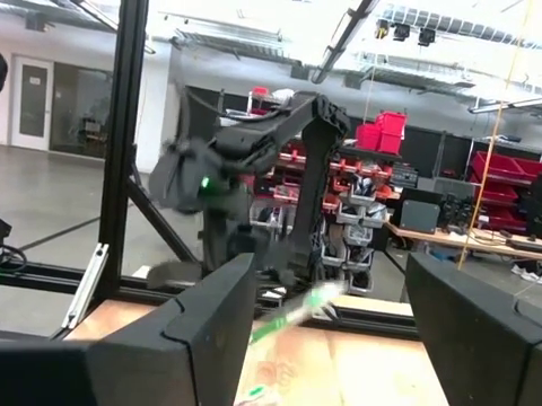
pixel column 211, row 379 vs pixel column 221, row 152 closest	Pixel column 211, row 379.
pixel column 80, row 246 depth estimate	3.1 meters.
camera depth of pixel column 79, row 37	4.8 meters.
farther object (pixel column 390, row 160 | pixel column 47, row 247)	Pixel column 47, row 247.
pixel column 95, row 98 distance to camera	4.9 meters.
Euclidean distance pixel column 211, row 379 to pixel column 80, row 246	3.5 meters.
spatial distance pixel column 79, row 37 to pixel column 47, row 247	3.1 meters.
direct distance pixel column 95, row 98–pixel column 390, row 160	4.2 meters.
